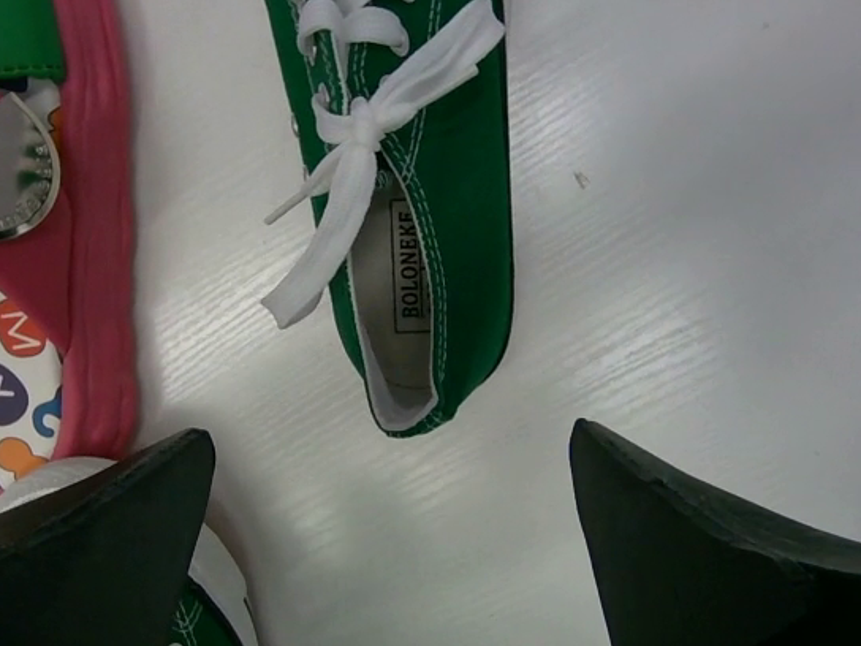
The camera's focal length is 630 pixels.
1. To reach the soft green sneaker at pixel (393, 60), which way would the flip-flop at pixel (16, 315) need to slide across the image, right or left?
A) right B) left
A
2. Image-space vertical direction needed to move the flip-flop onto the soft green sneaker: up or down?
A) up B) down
A
